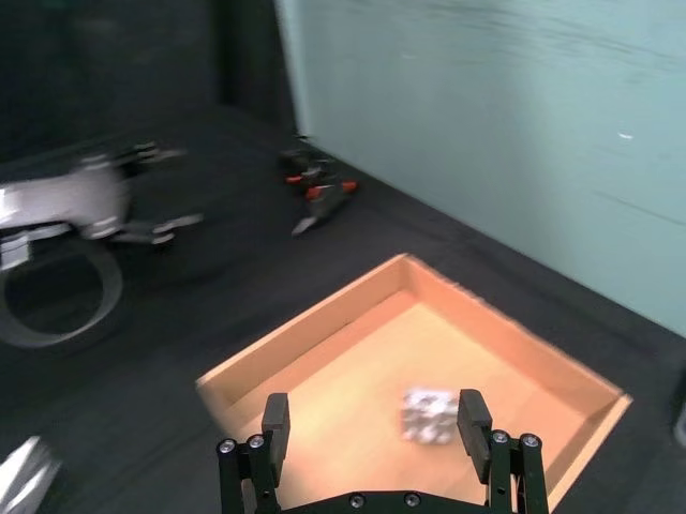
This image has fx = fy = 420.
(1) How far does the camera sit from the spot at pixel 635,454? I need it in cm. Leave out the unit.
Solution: 28
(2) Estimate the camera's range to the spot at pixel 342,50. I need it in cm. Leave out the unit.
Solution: 90
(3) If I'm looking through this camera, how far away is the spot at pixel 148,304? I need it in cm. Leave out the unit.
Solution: 40
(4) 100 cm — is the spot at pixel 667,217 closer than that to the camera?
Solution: yes
